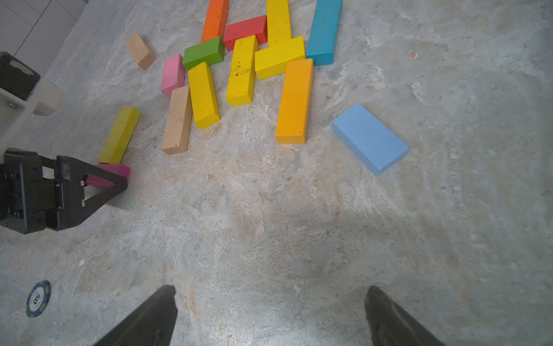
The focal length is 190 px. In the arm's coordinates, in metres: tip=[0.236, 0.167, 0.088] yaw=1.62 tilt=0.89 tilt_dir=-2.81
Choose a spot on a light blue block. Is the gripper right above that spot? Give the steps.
Light blue block: at (373, 142)
Going straight down, the gripper lands at: (299, 282)
Gap right in the picture ≈ 0.072 m
Gap up in the picture ≈ 0.104 m
Picture right, in the arm's axes = (cos(yaw), sin(yaw)) = (cos(1.62), sin(1.62)) = (-0.049, 0.999)
Picture up, in the arm's axes = (-sin(yaw), cos(yaw)) = (-0.999, -0.049)
Move = gap right × picture right + gap up × picture up = 0.072 × (-0.049, 0.999) + 0.104 × (-0.999, -0.049) = (-0.107, 0.067) m
New position = tip + move = (0.236, 0.167) + (-0.107, 0.067) = (0.129, 0.234) m
Distance to move = √((-0.107)² + 0.067²) = 0.126 m
Lined up (within 0.02 m)? 0.126 ≥ 0.02, so no
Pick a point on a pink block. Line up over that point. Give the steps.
Pink block: at (173, 67)
Going straight down, the gripper lands at: (299, 282)
Gap right in the picture ≈ -0.176 m
Gap up in the picture ≈ 0.275 m
Picture right, in the arm's axes = (cos(yaw), sin(yaw)) = (cos(1.62), sin(1.62)) = (-0.049, 0.999)
Picture up, in the arm's axes = (-sin(yaw), cos(yaw)) = (-0.999, -0.049)
Move = gap right × picture right + gap up × picture up = -0.176 × (-0.049, 0.999) + 0.275 × (-0.999, -0.049) = (-0.266, -0.189) m
New position = tip + move = (0.236, 0.167) + (-0.266, -0.189) = (-0.030, -0.022) m
Distance to move = √((-0.266)² + (-0.189)²) = 0.326 m
Lined up before moving (within 0.02 m)? 0.326 ≥ 0.02, so no
